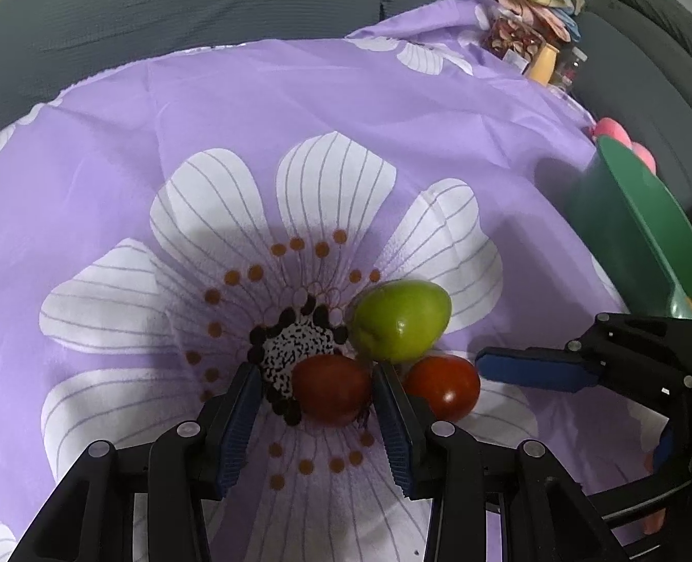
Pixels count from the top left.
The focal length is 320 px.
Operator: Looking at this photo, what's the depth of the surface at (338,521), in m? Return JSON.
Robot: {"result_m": 0.093}
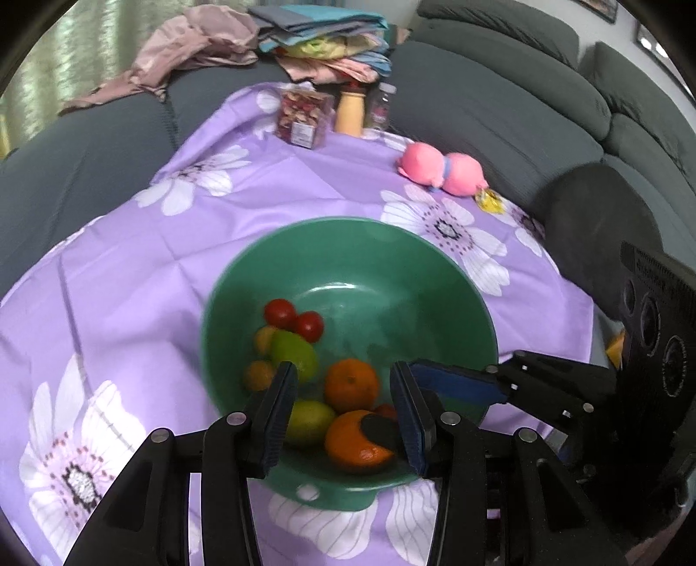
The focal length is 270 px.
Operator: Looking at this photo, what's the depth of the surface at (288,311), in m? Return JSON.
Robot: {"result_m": 0.229}
